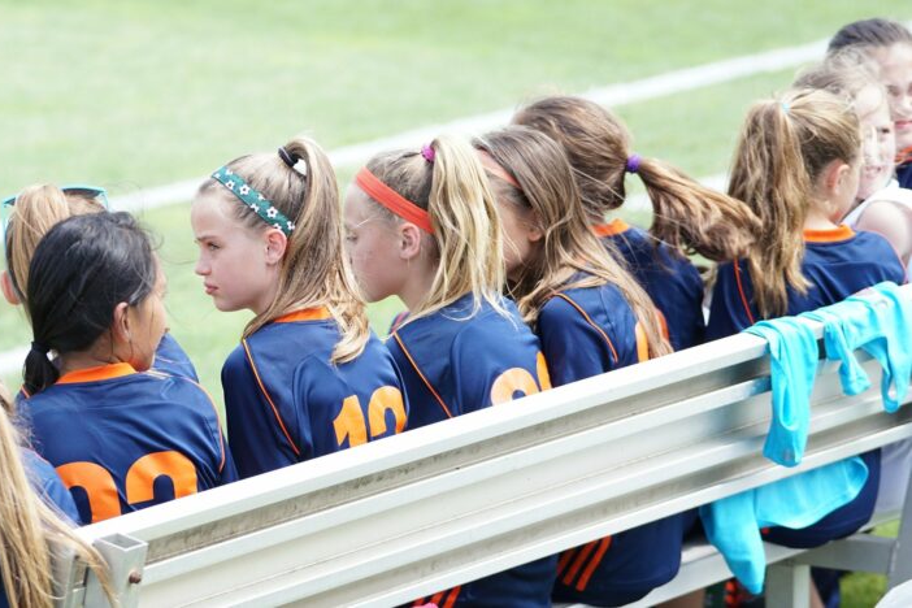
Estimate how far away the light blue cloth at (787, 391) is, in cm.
703.1
